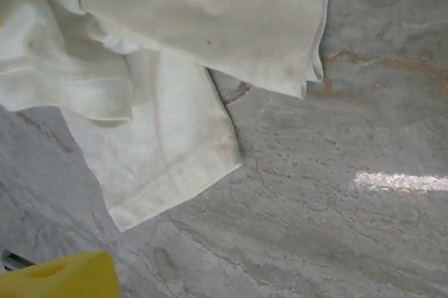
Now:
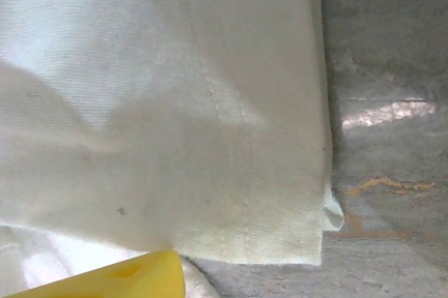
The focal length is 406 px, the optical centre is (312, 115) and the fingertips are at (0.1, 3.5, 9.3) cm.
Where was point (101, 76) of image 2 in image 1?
out of view
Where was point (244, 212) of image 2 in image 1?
[270, 49]
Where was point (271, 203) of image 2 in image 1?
[284, 44]
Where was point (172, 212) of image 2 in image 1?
[235, 46]
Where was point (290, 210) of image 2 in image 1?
[293, 49]
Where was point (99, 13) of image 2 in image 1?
out of view
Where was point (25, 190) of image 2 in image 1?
[165, 23]
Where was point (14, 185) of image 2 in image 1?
[160, 18]
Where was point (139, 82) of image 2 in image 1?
out of view
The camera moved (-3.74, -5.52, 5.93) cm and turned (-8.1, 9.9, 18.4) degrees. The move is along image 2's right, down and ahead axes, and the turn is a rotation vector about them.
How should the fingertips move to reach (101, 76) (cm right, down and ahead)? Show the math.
Match in image 1: out of view, so can't triangulate
Depth ≈ 8.4 cm
Right of the camera = (x − centre x) × depth / focal length = (101 − 312) × 8.4 / 406 = -4.4 cm
Down from the camera = (y − centre y) × depth / focal length = (76 − 115) × 8.4 / 406 = -0.8 cm
From the fingertips = (right, down, depth) − fingertips = (-4.4, -0.8, 8.4) − (0.1, 3.5, 9.3) = (-4.5, -4.3, -0.9) cm
Would the fingertips close on that exact spot? no
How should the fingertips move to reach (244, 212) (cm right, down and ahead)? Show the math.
Match in image 1: (270, 49)
Lens distortion: small
Corrected for the turn = (270, 49) rotated by (8.1, -9.9, -18.4) degrees = (166, 15)
Disparity in y = 15 − 212 = -197 px
Pixels from centre = 15 − 115 = -100 px
Depth = (focal length × move down − pixels from centre × move ahead) / disparity = (406 × (-5.52) − (-100) × 5.93) / (-197) = (-2241.12 − (-593)) / (-197) = -1648.12 / (-197) = 8.4 cm
Right of the camera = (x − centre x) × depth / focal length = (244 − 312) × 8.4 / 406 = -1.4 cm
Down from the camera = (y − centre y) × depth / focal length = (212 − 115) × 8.4 / 406 = 2.0 cm
From the fingertips = (right, down, depth) − fingertips = (-1.4, 2.0, 8.4) − (0.1, 3.5, 9.3) = (-1.5, -1.5, -0.9) cm
Would the fingertips close on that exact spot? no
